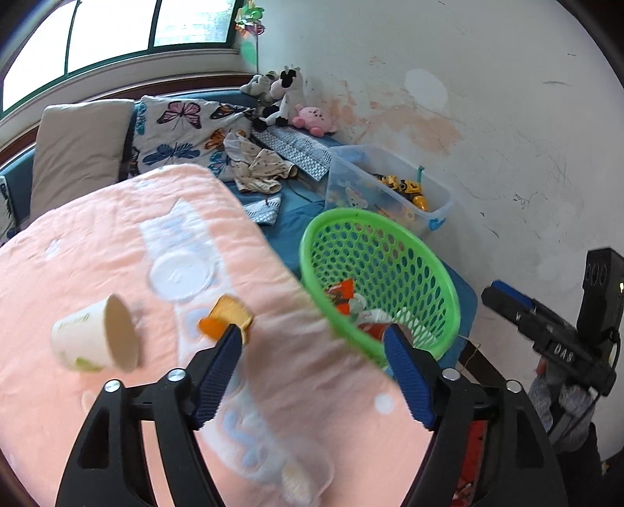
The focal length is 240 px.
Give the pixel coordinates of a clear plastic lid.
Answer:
(181,275)

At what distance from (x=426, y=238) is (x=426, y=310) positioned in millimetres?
651

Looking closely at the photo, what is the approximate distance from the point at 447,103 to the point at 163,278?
981mm

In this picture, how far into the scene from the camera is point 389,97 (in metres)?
0.777

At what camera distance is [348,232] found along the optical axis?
41.9cm

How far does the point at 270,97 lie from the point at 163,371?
51.12 inches

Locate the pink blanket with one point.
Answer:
(78,242)

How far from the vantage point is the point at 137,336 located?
0.193 m

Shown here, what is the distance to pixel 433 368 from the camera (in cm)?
7.6

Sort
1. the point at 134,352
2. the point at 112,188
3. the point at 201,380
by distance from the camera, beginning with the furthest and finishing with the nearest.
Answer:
1. the point at 112,188
2. the point at 134,352
3. the point at 201,380

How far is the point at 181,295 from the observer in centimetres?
24.0

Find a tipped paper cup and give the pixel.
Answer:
[98, 339]

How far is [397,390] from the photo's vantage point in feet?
0.711

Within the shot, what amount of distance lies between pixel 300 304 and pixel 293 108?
1.110 metres

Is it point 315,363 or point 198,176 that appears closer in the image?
point 315,363

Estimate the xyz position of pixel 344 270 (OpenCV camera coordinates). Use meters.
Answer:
(0.069, 0.010, 0.486)

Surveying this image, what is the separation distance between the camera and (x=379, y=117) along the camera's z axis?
858mm

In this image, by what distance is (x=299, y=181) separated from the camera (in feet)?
3.436

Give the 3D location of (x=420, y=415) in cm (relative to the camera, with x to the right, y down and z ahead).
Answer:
(3.9, 5.3, 6.6)

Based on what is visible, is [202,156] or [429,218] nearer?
[429,218]

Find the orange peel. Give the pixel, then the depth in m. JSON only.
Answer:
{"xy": [226, 316], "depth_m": 0.216}
